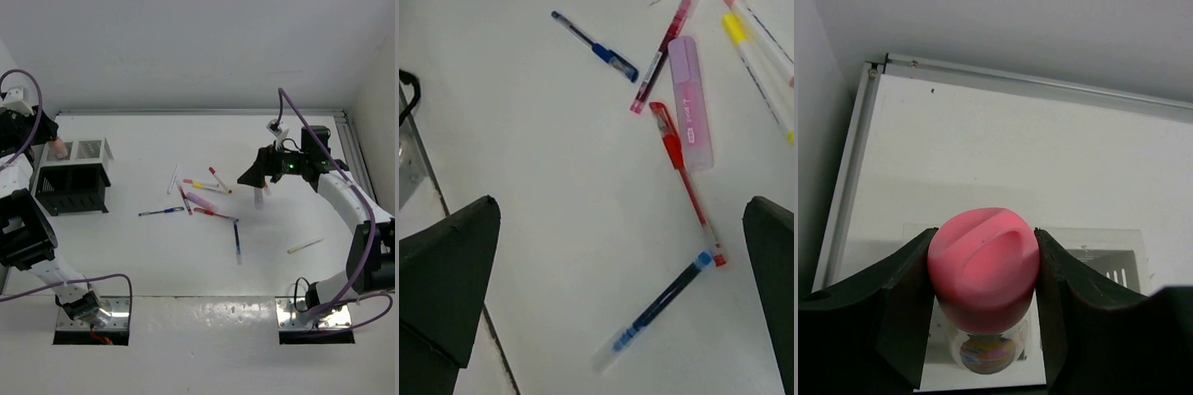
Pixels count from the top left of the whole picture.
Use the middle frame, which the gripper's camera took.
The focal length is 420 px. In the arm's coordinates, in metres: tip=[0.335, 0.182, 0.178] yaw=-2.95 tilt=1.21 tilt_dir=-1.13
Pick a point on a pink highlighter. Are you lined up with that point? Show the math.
Pink highlighter: at (691, 104)
Going straight down, the gripper lands at: (767, 235)
Gap right in the picture ≈ -0.048 m
Gap up in the picture ≈ 0.106 m
Picture right, in the arm's axes = (cos(yaw), sin(yaw)) = (cos(-2.95), sin(-2.95)) = (-0.982, -0.190)
Picture up, in the arm's axes = (-sin(yaw), cos(yaw)) = (0.190, -0.982)
Move = gap right · picture right + gap up · picture up = -0.048 · (-0.982, -0.190) + 0.106 · (0.190, -0.982) = (0.067, -0.095) m
New position = tip + move = (0.335, 0.182) + (0.067, -0.095) = (0.402, 0.087) m
Distance to move = √(0.067² + (-0.095)²) = 0.116 m
Lined up (within 0.02 m)? 0.116 ≥ 0.02, so no
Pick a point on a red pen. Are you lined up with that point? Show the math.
Red pen: at (688, 179)
Going straight down, the gripper lands at: (767, 235)
Gap right in the picture ≈ -0.058 m
Gap up in the picture ≈ 0.047 m
Picture right, in the arm's axes = (cos(yaw), sin(yaw)) = (cos(-2.95), sin(-2.95)) = (-0.982, -0.190)
Picture up, in the arm's axes = (-sin(yaw), cos(yaw)) = (0.190, -0.982)
Move = gap right · picture right + gap up · picture up = -0.058 · (-0.982, -0.190) + 0.047 · (0.190, -0.982) = (0.066, -0.035) m
New position = tip + move = (0.335, 0.182) + (0.066, -0.035) = (0.401, 0.147) m
Distance to move = √(0.066² + (-0.035)²) = 0.075 m
Lined up (within 0.02 m)? 0.075 ≥ 0.02, so no
